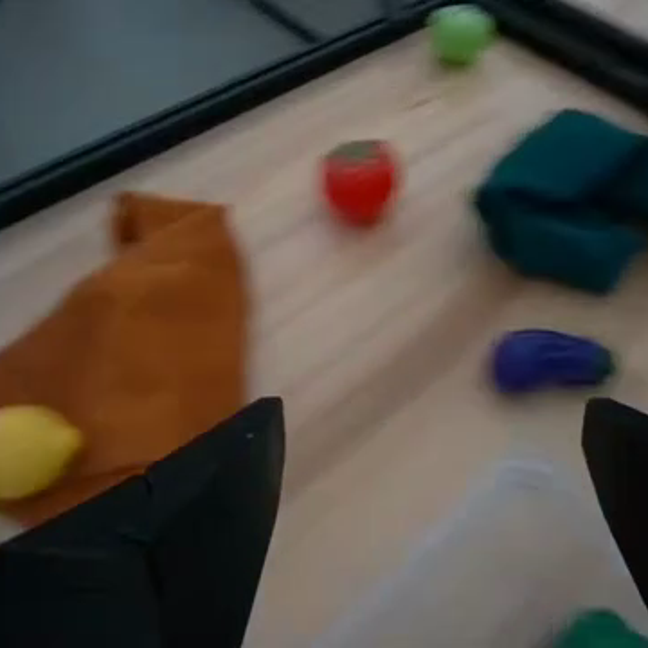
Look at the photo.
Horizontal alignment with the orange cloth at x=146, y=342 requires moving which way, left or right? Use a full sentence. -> To grasp the orange cloth, the jaws have to slide left.
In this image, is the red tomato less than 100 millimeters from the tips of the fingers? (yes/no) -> no
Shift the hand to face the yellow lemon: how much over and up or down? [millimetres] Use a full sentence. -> Lining up the fingers on the yellow lemon means moving them 181 millimeters left and 85 millimeters down.
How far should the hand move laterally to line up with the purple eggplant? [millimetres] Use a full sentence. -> Relative to the jaws, the side-to-side position of the purple eggplant is 82 millimeters right.
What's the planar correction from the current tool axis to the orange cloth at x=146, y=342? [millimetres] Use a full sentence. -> Aligning the claw with the orange cloth at x=146, y=342 in the gripper's frame takes 132 millimeters left and 52 millimeters down.
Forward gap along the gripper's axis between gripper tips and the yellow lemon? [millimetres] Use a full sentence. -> Ignoring sideways offset, the yellow lemon is ahead of the fingertips along the gripper's axis by 132 millimeters.
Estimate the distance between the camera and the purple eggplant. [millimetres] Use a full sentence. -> The z-distance from the camera to the purple eggplant is 320 millimeters.
